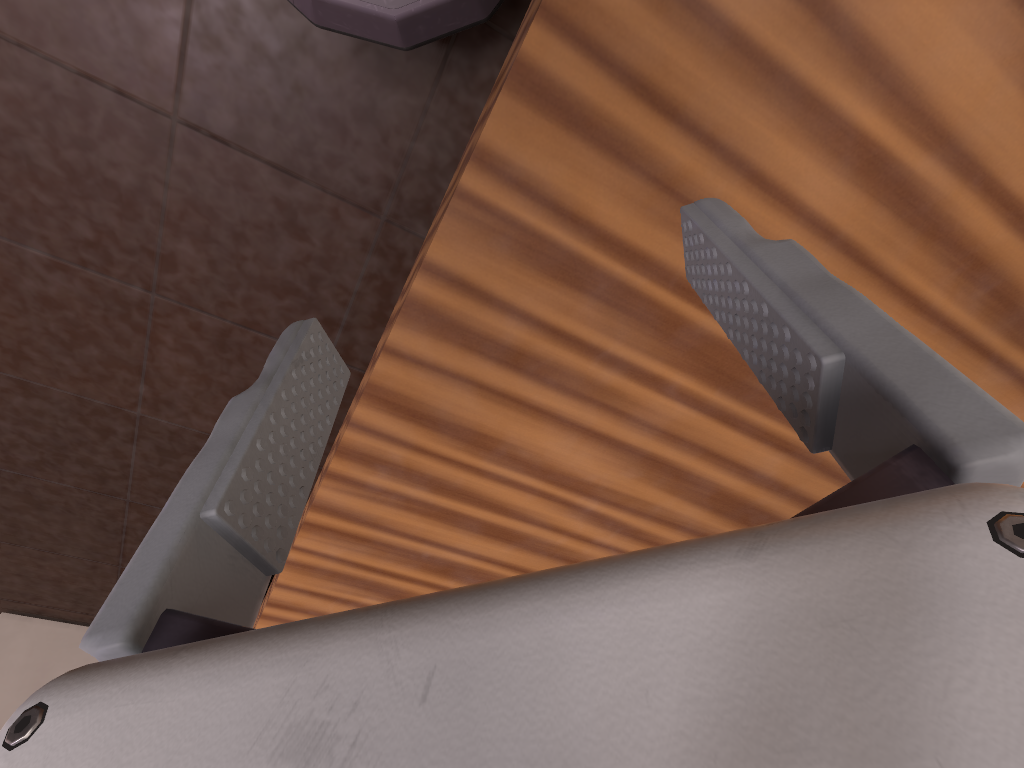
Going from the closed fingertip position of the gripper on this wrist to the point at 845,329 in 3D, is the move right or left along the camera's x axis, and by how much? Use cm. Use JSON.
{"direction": "right", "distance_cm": 5.5}

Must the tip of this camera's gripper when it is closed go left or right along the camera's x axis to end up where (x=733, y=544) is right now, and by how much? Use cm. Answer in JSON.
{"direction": "right", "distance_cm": 2.4}

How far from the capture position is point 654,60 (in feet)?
0.917

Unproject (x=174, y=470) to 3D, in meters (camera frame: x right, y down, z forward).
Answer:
(-1.122, 0.288, 1.659)

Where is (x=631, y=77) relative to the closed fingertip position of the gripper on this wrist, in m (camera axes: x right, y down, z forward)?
(0.072, -0.150, 0.140)

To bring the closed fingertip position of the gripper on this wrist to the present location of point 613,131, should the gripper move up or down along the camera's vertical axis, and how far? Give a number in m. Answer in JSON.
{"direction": "up", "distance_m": 0.127}

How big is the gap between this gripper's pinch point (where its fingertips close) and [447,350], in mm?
254

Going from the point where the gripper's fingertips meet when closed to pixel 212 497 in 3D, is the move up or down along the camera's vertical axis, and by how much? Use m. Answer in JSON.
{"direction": "down", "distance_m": 0.046}

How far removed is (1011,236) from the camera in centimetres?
35.4

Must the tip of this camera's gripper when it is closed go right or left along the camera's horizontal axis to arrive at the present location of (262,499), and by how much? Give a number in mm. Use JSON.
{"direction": "left", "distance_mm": 48}

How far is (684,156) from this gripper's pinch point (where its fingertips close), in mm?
233

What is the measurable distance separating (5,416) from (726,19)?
2.054 m

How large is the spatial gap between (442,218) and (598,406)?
20.7cm

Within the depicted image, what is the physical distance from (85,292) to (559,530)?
4.556 ft

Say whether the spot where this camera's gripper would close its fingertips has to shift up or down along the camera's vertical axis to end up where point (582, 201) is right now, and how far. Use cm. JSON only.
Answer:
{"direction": "up", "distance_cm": 9.4}

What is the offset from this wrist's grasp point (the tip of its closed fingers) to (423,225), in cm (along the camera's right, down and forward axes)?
(-20.7, -35.3, 104.5)

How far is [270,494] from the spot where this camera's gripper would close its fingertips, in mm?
78

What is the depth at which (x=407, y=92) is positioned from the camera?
1.019m

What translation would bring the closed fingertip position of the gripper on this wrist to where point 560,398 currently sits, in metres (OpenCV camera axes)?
(0.045, 0.037, 0.284)

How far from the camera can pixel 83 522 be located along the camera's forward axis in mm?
1802
